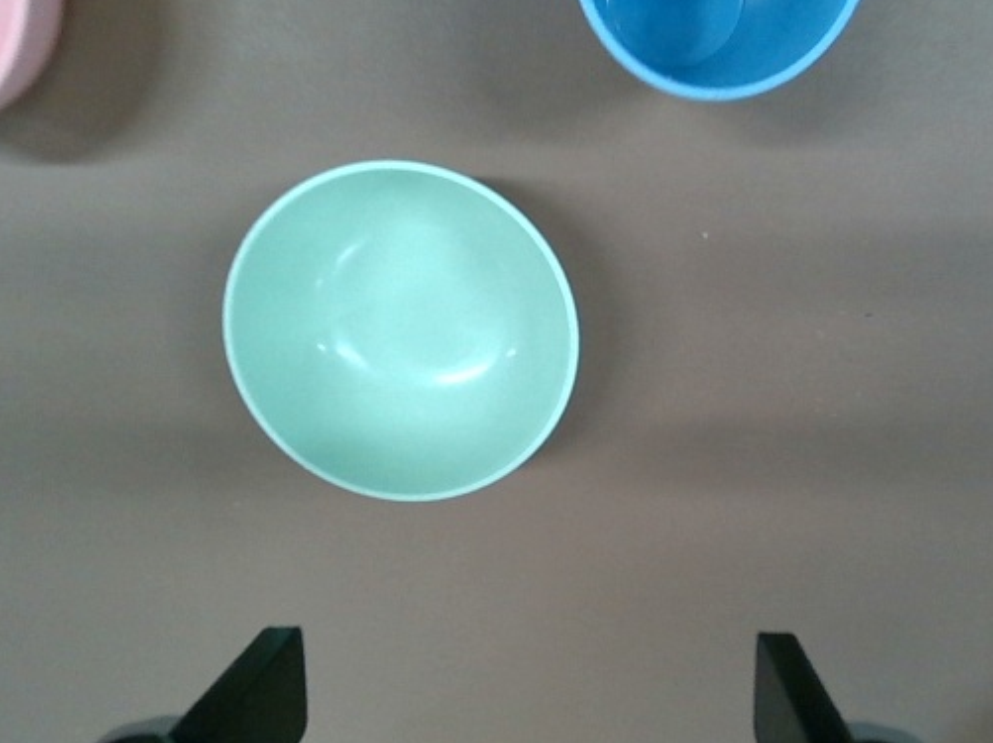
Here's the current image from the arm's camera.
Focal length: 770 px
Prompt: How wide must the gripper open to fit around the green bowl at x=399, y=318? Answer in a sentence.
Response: The width across the green bowl at x=399, y=318 works out to 13.5 cm.

